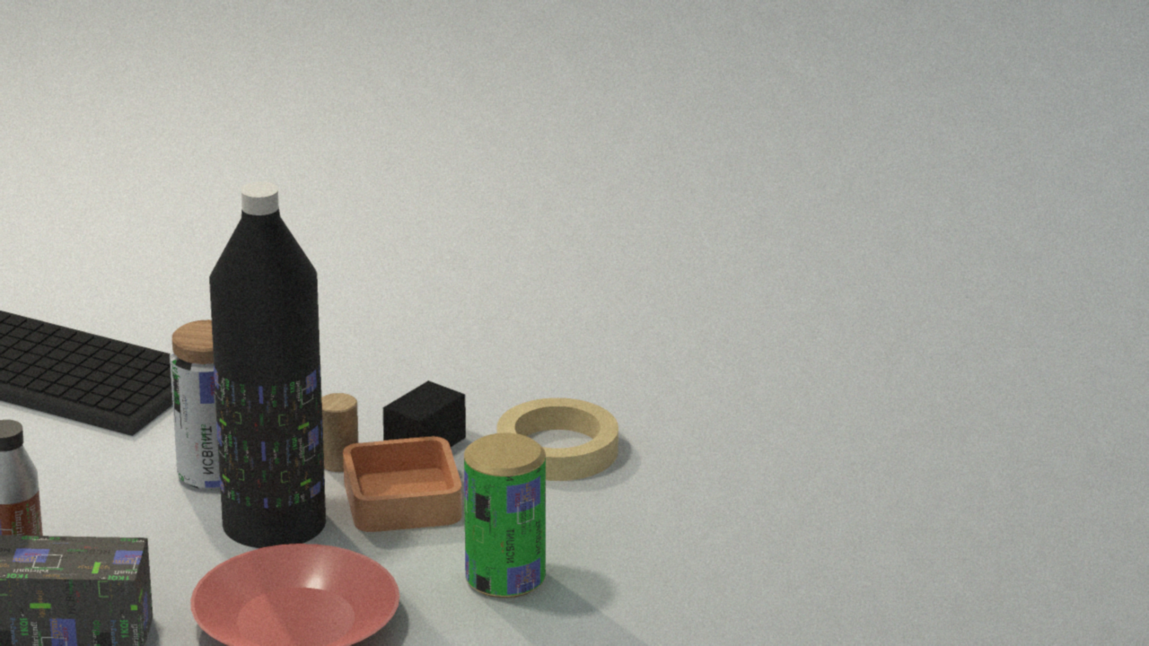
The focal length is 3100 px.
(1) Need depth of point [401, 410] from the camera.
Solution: Approx. 2.71 meters
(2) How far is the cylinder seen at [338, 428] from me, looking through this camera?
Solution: Approx. 2.69 meters
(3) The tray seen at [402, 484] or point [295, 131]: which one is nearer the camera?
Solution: The tray seen at [402, 484]
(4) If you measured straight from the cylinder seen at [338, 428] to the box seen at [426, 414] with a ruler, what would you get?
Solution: Approx. 0.08 meters
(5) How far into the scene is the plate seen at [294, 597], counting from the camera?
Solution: Approx. 2.52 meters
